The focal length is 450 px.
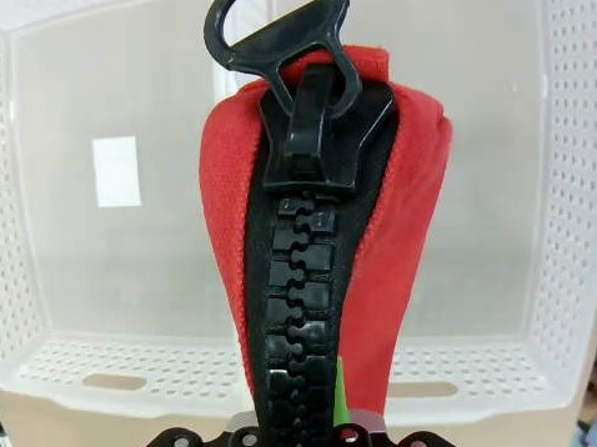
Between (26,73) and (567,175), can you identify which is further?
(26,73)

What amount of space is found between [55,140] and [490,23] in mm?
323

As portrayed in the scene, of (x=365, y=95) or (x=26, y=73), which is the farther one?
(x=26, y=73)

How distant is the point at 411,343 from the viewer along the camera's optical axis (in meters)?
0.319

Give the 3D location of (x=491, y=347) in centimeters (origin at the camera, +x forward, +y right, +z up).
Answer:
(30.7, 14.3, -9.0)

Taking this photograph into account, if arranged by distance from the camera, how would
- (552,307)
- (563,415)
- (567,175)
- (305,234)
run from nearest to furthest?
(305,234), (567,175), (552,307), (563,415)

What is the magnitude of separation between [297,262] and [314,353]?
19 mm

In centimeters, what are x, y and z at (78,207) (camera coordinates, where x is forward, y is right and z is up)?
(32.4, -17.0, 1.4)

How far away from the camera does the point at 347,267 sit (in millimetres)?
90

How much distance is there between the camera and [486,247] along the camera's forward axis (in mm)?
301

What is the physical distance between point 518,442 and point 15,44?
0.547m

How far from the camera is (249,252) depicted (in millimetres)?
93

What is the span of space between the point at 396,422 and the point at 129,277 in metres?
0.221

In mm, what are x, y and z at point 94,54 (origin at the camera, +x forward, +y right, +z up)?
(294, -148, 125)

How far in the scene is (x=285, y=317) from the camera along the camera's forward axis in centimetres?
8.9

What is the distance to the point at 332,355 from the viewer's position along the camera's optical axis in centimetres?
9.0

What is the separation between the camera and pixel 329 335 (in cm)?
8.9

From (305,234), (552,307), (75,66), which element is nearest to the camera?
(305,234)

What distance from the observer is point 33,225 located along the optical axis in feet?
1.087

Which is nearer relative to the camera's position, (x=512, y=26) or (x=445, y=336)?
(x=512, y=26)

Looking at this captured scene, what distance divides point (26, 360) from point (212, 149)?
323 mm

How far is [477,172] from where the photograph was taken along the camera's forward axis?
0.290 meters
